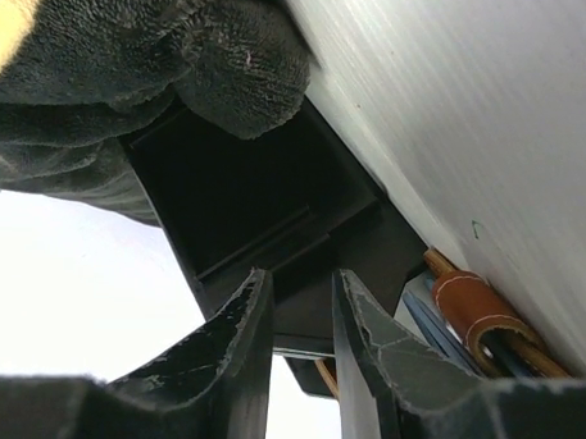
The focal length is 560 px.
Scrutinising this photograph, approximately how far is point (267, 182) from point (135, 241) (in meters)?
0.568

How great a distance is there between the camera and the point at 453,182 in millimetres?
120

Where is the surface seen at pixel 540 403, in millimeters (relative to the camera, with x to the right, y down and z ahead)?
(15, 11, 32)

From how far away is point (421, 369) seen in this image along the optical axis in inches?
3.17

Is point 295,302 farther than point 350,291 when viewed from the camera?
Yes

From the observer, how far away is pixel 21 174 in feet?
0.854

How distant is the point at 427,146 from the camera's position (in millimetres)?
122

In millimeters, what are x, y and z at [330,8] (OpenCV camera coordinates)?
(9, -48, 125)

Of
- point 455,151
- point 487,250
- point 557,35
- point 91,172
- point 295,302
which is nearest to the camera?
point 557,35

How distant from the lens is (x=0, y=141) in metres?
0.206

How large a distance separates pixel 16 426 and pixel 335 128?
0.193 m

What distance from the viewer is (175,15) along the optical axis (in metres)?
0.141

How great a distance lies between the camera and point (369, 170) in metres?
0.201

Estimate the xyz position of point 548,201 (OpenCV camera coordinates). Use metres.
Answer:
(0.038, -0.003, 0.082)

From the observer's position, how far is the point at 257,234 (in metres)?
0.202

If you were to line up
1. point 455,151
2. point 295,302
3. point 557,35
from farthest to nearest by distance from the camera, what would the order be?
1. point 295,302
2. point 455,151
3. point 557,35

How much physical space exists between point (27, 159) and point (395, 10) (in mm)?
199

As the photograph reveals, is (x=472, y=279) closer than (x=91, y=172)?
Yes

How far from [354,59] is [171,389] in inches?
3.57

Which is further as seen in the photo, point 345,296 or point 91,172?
point 91,172

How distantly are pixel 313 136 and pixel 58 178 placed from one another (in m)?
0.158

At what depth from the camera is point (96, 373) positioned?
73.4 cm
